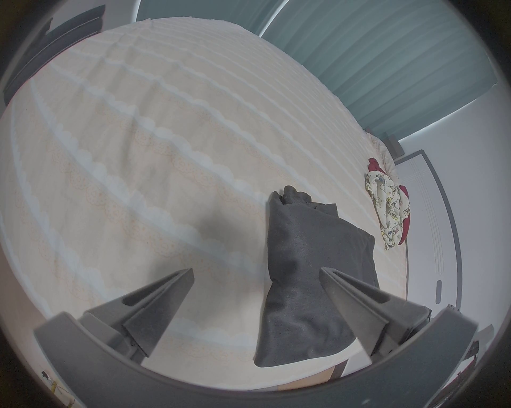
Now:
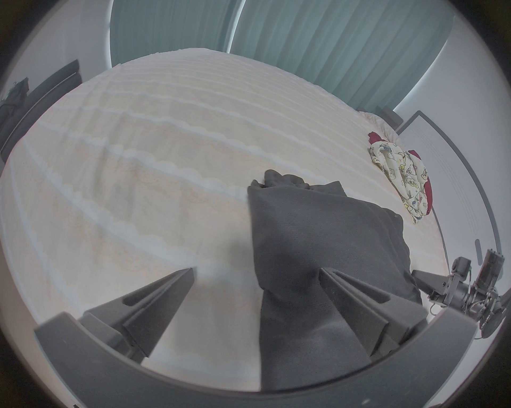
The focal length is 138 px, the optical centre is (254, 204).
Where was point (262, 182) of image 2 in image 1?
[281, 194]
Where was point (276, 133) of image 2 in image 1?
[296, 146]
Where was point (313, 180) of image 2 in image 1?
[317, 198]
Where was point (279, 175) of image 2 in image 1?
[296, 191]
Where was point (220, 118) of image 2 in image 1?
[252, 118]
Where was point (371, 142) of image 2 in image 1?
[370, 168]
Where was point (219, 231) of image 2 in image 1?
[244, 230]
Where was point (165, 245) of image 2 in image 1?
[200, 237]
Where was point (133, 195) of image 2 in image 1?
[168, 182]
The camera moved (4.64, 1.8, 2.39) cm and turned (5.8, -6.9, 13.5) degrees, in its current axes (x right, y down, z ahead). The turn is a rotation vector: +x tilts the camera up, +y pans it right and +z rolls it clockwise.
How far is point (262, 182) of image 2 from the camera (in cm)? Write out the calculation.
Match in image 1: (281, 194)
Lens distortion: small
With the camera's turn undone = (281, 194) rotated by (-5.8, 6.9, -13.5) degrees = (297, 200)
Shift in x = 297 - 262 = 35 px
Pixels from centre = 297 - 254 = 43 px
Depth = (focal length · move right - pixels from centre · move ahead) / shift = (138 · 4.64 - 43 · 2.39) / 35 = (640.32 - 102.77) / 35 = 537.55 / 35 = 15.4 cm
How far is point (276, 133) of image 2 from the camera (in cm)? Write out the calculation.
Match in image 1: (296, 146)
Lens distortion: too large to triangulate
Depth ≈ 22.4 cm
